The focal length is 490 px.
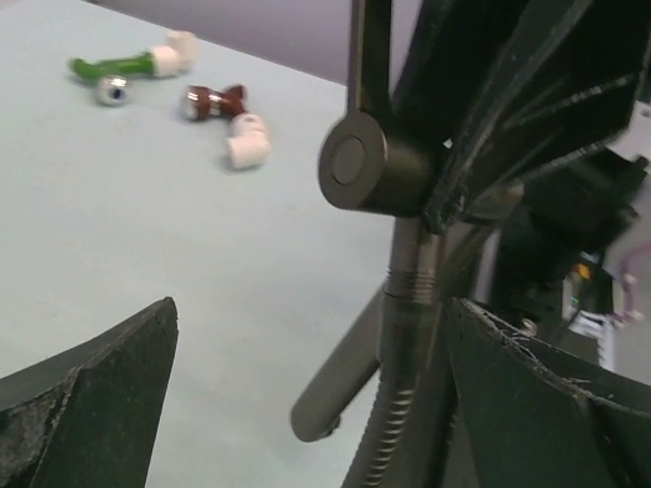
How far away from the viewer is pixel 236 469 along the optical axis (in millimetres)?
329

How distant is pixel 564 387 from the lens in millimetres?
81

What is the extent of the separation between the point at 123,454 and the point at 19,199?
0.444 m

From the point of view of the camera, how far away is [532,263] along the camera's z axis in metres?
0.461

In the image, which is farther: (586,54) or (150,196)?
(150,196)

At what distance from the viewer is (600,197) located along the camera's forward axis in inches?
14.97

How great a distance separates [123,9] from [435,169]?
0.859 meters

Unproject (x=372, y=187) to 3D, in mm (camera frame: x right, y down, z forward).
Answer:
(14, -16, 142)

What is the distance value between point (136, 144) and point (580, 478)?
55.3 centimetres

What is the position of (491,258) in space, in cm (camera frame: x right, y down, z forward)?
(17.0, 1.5, 50.4)

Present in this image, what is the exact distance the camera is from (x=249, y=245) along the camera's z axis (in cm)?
46.8

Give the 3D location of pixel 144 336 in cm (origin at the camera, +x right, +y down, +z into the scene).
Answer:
(-4.5, 2.3, 12.1)

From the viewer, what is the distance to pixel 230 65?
0.687 metres

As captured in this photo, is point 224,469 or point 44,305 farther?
point 44,305

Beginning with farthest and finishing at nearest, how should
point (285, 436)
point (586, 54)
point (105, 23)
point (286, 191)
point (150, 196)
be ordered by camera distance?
point (105, 23) > point (286, 191) > point (150, 196) > point (285, 436) > point (586, 54)

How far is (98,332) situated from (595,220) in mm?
404

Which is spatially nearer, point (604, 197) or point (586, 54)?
point (586, 54)

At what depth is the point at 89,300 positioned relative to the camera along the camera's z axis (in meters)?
0.401

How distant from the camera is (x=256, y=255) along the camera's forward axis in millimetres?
461

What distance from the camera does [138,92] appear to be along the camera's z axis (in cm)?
60.8

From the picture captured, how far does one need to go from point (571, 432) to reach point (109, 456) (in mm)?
88

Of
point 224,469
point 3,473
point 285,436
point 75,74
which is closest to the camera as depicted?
point 3,473
